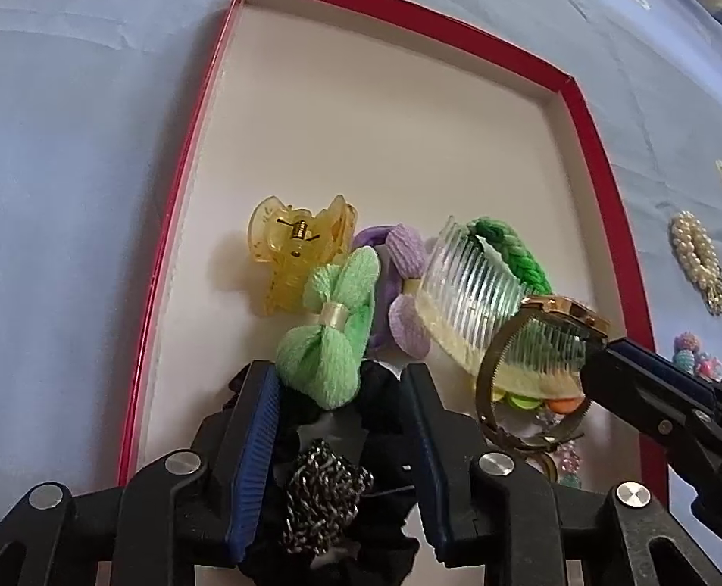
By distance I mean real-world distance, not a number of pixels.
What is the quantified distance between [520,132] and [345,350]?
0.190 metres

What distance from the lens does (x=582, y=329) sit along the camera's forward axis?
0.544 ft

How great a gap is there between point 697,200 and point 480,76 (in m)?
0.244

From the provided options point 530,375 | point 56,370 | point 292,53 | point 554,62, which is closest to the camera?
point 56,370

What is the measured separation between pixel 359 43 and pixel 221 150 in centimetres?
10.8

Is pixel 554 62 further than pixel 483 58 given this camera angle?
Yes

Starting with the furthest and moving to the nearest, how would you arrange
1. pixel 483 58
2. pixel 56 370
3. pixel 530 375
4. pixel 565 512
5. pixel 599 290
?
pixel 483 58, pixel 599 290, pixel 530 375, pixel 56 370, pixel 565 512

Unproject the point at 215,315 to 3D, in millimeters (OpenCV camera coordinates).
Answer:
(-48, 8, 149)

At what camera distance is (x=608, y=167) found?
23.1 centimetres

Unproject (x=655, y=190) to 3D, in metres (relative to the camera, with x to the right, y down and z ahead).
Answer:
(0.225, -0.073, 0.298)

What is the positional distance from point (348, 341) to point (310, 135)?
10.2 centimetres

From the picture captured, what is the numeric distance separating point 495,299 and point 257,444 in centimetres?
11.6

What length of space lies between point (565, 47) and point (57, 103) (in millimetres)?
359

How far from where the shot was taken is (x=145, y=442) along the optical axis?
12.5 cm

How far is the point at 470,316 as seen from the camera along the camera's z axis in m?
0.168

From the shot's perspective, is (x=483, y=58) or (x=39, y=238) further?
(x=483, y=58)

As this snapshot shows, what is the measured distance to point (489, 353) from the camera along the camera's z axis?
0.159 metres

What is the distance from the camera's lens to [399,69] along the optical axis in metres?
0.228

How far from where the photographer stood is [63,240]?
0.134 m

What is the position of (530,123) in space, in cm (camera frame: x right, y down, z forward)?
(10.4, -10.1, 25.7)

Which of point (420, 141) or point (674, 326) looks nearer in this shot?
point (420, 141)

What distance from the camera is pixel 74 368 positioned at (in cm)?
12.4

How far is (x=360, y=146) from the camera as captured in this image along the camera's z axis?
199 millimetres
